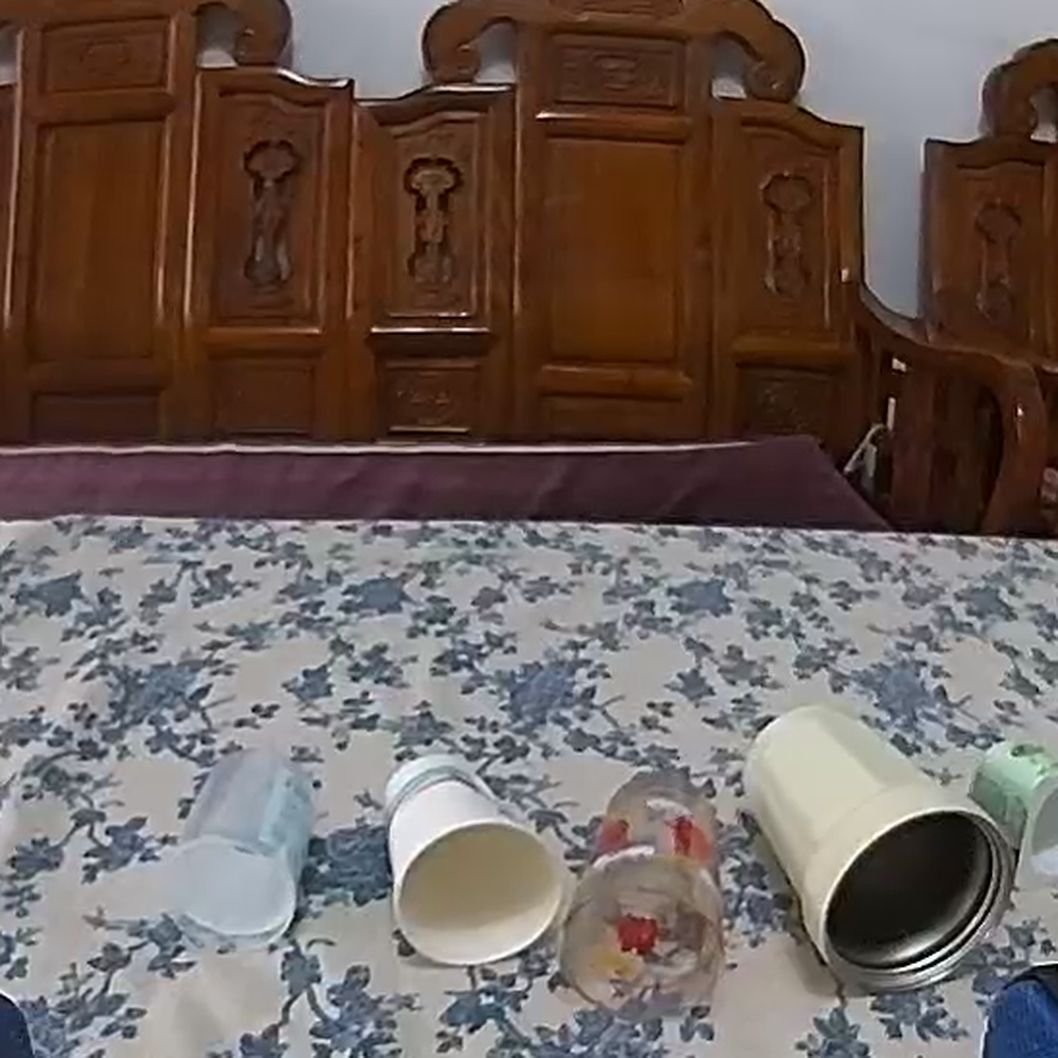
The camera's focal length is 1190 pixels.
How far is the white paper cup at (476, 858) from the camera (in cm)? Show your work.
True size ≈ 7.0 cm
Edges: (389, 866), (559, 851)
Apparent size = √((559 - 389)² + (866 - 851)²) = 171 px
Distance = focal length × true size / apparent size = 1190 × 7.0 / 171 = 48.7 cm
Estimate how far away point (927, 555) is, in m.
0.95
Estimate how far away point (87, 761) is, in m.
0.62
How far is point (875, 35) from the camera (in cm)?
148.7
